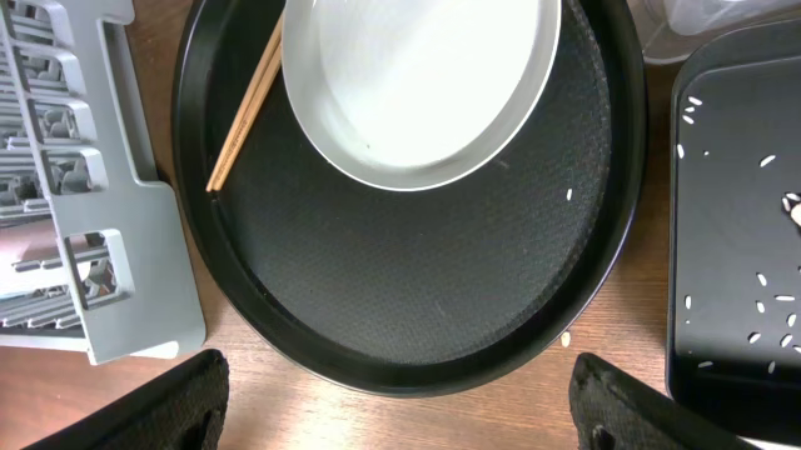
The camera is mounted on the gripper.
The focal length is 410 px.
> Estimate how far the black tray at (409, 291) sits to the left or right of the gripper tips. Use mm. Digits only. Use signs: + is left.
-9
> What is the forward (approach-axis) distance from the jaw tips to the black tray at (409, 291)? Use mm. Digits only.
185
